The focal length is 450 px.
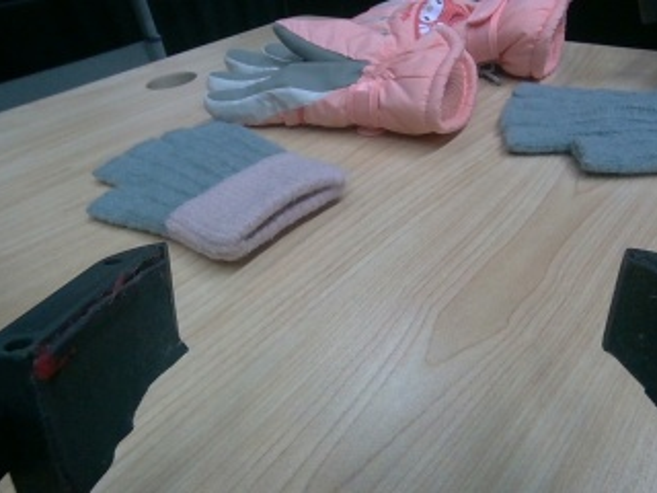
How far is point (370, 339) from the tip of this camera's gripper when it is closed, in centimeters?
5.7

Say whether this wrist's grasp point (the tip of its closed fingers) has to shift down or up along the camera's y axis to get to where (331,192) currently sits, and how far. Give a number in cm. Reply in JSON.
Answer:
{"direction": "up", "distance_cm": 3.6}

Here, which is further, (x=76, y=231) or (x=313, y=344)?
(x=76, y=231)

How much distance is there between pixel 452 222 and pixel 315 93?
0.448 feet

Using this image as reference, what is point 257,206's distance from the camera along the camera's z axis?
21.1cm

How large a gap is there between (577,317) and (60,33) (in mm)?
1695

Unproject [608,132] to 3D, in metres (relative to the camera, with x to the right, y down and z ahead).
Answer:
(0.153, -0.062, 0.235)

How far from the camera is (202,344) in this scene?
0.172 metres

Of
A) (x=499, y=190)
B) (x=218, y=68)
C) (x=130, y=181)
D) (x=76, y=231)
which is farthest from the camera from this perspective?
(x=218, y=68)

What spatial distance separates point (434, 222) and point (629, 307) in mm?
133

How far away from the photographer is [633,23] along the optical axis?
399 mm

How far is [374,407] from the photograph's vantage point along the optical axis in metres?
0.142

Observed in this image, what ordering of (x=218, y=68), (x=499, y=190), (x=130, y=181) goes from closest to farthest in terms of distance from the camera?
(x=499, y=190) → (x=130, y=181) → (x=218, y=68)

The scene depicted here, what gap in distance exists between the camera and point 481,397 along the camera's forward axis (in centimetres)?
13.9

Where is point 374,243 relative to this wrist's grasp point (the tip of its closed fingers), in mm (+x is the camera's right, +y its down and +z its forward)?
(7, -9, 94)

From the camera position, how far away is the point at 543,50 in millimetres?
306

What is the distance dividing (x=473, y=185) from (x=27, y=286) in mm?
225

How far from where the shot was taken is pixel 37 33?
136.6cm

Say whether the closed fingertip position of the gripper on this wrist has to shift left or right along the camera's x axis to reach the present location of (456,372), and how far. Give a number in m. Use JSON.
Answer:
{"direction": "right", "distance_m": 0.028}

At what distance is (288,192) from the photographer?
217 millimetres

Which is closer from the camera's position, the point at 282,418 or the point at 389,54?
the point at 282,418

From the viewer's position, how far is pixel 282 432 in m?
0.139

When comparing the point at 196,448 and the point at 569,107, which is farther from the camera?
the point at 569,107

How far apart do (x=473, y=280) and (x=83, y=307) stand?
0.146m

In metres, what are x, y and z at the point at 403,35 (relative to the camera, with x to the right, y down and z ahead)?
(0.059, -0.166, 0.349)

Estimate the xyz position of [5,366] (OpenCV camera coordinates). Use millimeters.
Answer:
(-41, 15, 58)
